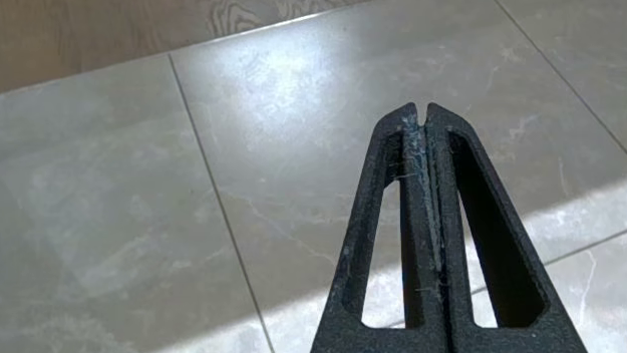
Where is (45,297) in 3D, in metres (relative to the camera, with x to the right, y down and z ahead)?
(-0.346, 0.157, 0.881)

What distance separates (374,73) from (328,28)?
14.9 cm

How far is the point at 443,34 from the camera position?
3.931ft

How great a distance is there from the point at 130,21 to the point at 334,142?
1.640 ft

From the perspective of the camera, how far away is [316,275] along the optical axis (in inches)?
35.03

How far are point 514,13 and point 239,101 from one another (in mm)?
559

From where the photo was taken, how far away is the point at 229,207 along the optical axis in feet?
3.16

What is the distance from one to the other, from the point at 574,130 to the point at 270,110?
497 mm

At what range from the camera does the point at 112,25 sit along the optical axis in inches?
49.25

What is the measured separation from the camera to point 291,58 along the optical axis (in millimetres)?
1165

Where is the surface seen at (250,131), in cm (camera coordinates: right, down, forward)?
(-9.9, -7.1, 105.7)

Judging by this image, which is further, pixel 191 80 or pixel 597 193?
pixel 191 80

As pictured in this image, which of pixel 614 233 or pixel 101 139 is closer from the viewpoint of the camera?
pixel 614 233

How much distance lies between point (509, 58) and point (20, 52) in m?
0.87

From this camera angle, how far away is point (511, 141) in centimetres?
102.4

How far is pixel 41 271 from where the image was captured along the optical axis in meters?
0.91

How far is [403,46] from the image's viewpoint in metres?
1.18

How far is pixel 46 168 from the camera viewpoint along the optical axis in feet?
3.35

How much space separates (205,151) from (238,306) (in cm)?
27.7

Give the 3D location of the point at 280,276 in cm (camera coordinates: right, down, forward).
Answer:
(-4.3, 13.4, 88.7)
